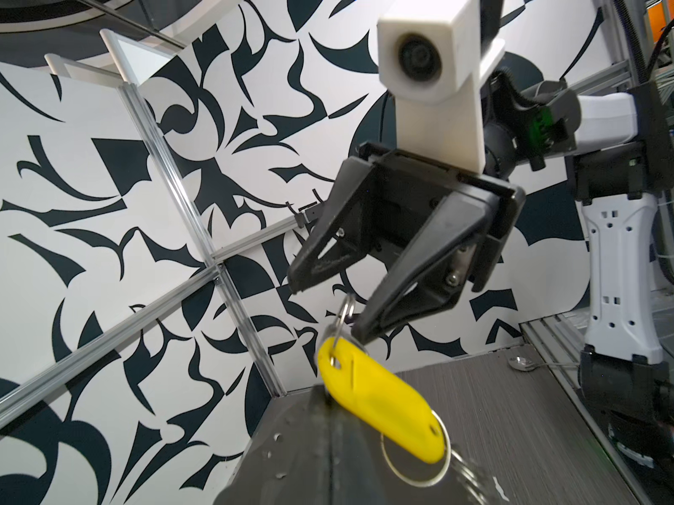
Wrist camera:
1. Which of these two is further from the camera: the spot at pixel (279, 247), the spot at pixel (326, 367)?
The spot at pixel (279, 247), by depth.
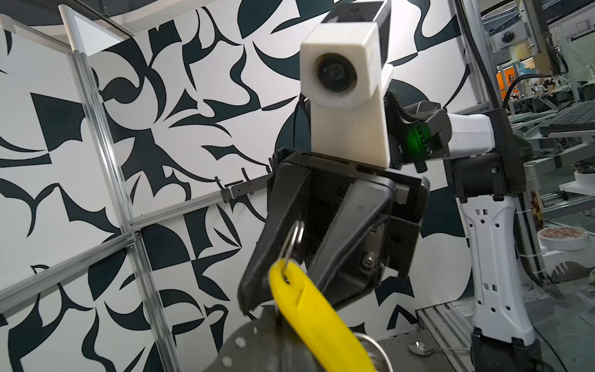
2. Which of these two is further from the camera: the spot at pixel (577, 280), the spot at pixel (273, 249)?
The spot at pixel (577, 280), by depth.
